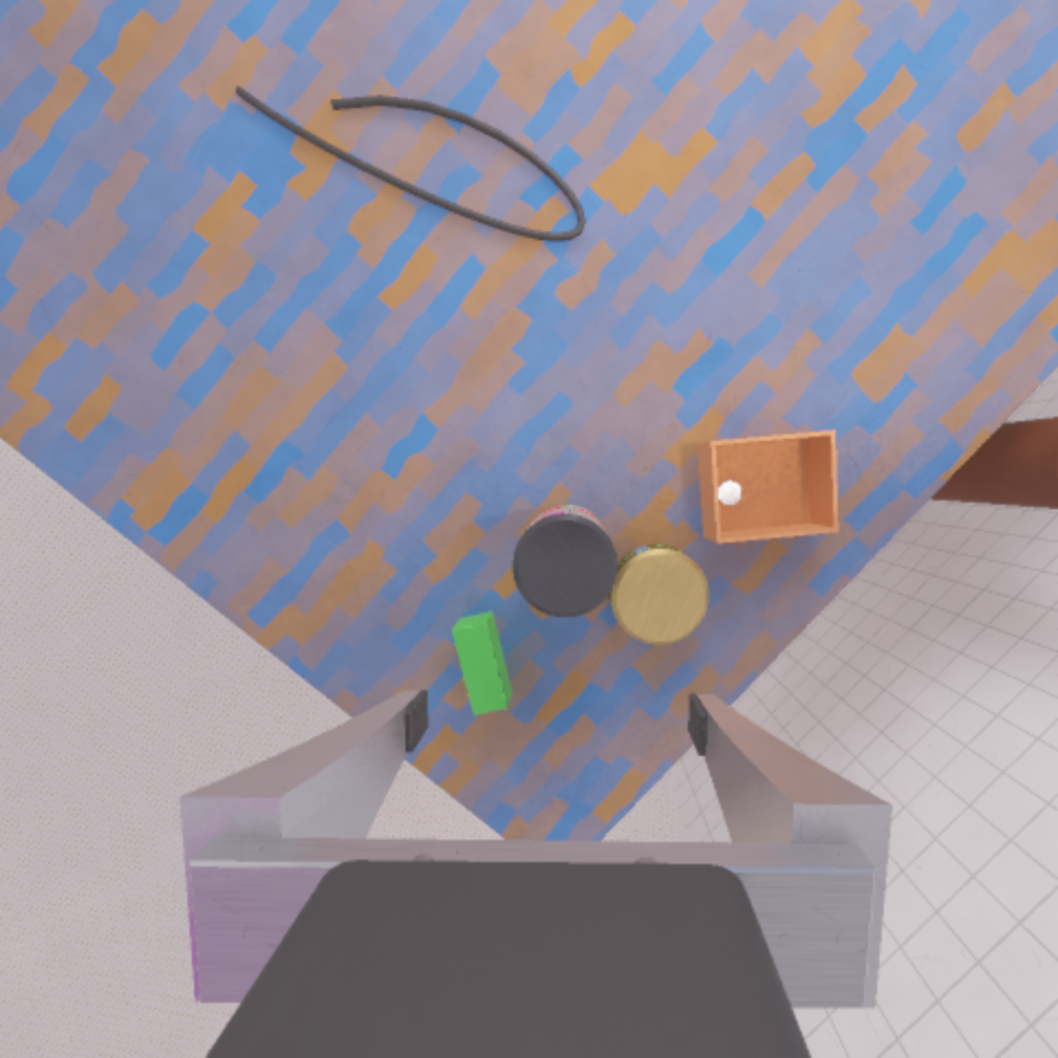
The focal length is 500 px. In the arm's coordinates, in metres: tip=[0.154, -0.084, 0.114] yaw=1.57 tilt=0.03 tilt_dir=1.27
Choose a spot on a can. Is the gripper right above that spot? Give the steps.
Can: at (565, 563)
Where the gripper would land: (564, 575)
Gap right in the image ≈ 0.001 m
Gap up in the image ≈ 0.008 m
Image right, in the arm's axes = (cos(yaw), sin(yaw)) = (cos(1.57), sin(1.57)) = (0.001, 1.000)
Image up, in the arm's axes = (-sin(yaw), cos(yaw)) = (-1.000, 0.001)
Move = gap right × image right + gap up × image up = 0.001 × (0.001, 1.000) + 0.008 × (-1.000, 0.001) = (-0.008, 0.001) m
Target = tip + move = (0.154, -0.084) + (-0.008, 0.001) = (0.146, -0.083) m
Length of the move = √((-0.008)² + 0.001²) = 0.008 m
Lined up (within 0.02 m)? 0.008 < 0.02, so yes
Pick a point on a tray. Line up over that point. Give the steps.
Tray: at (770, 486)
Where the gripper would land: (564, 575)
Gap right in the image ≈ 0.185 m
Gap up in the image ≈ 0.060 m
Image right, in the arm's axes = (cos(yaw), sin(yaw)) = (cos(1.57), sin(1.57)) = (0.001, 1.000)
Image up, in the arm's axes = (-sin(yaw), cos(yaw)) = (-1.000, 0.001)
Move = gap right × image right + gap up × image up = 0.185 × (0.001, 1.000) + 0.060 × (-1.000, 0.001) = (-0.060, 0.185) m
Target = tip + move = (0.154, -0.084) + (-0.060, 0.185) = (0.094, 0.101) m
Length of the move = √((-0.060)² + 0.185²) = 0.194 m
Lined up to begin with (within 0.02 m)? 0.194 ≥ 0.02, so no
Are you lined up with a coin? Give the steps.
Coin: at (728, 492)
Where the gripper would land: (564, 575)
Gap right in the image ≈ 0.146 m
Gap up in the image ≈ 0.054 m
Image right, in the arm's axes = (cos(yaw), sin(yaw)) = (cos(1.57), sin(1.57)) = (0.001, 1.000)
Image up, in the arm's axes = (-sin(yaw), cos(yaw)) = (-1.000, 0.001)
Move = gap right × image right + gap up × image up = 0.146 × (0.001, 1.000) + 0.054 × (-1.000, 0.001) = (-0.054, 0.146) m
Target = tip + move = (0.154, -0.084) + (-0.054, 0.146) = (0.100, 0.062) m
Length of the move = √((-0.054)² + 0.146²) = 0.156 m
Lined up (within 0.02 m)? 0.156 ≥ 0.02, so no
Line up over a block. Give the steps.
Block: at (481, 662)
Where the gripper would land: (564, 575)
Gap right in the image ≈ -0.071 m
Gap up in the image ≈ -0.092 m
Image right, in the arm's axes = (cos(yaw), sin(yaw)) = (cos(1.57), sin(1.57)) = (0.001, 1.000)
Image up, in the arm's axes = (-sin(yaw), cos(yaw)) = (-1.000, 0.001)
Move = gap right × image right + gap up × image up = -0.071 × (0.001, 1.000) + (-0.092) × (-1.000, 0.001) = (0.092, -0.071) m
Target = tip + move = (0.154, -0.084) + (0.092, -0.071) = (0.246, -0.155) m
Length of the move = √(0.092² + (-0.071)²) = 0.116 m
Lined up to begin with (within 0.02 m)? 0.116 ≥ 0.02, so no
